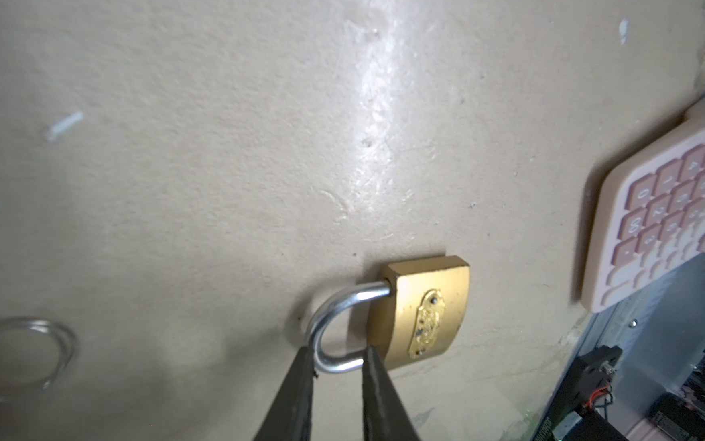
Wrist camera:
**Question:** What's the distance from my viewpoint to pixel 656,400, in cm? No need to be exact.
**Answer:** 53 centimetres.

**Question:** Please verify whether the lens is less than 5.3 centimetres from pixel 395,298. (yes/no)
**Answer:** No.

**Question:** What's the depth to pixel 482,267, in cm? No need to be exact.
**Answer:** 15 centimetres.

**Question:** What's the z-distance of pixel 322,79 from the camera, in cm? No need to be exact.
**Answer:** 8 centimetres.

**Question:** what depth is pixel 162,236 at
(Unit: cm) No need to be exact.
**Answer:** 7 centimetres.

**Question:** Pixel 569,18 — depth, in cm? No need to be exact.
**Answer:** 11 centimetres.

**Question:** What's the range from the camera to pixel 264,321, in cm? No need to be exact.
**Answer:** 10 centimetres.

